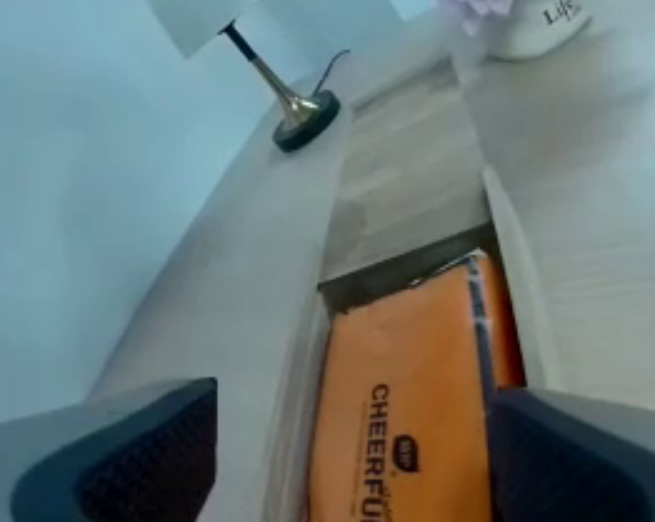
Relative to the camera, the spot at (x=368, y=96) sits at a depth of thirty-five centimetres.
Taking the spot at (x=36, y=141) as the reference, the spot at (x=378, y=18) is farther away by forty-three centimetres.
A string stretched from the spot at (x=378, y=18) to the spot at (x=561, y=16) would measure eighty centimetres.
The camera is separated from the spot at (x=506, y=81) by thirty-four centimetres.
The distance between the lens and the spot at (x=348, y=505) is thirteen centimetres.
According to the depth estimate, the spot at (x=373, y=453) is thirteen centimetres from the camera.
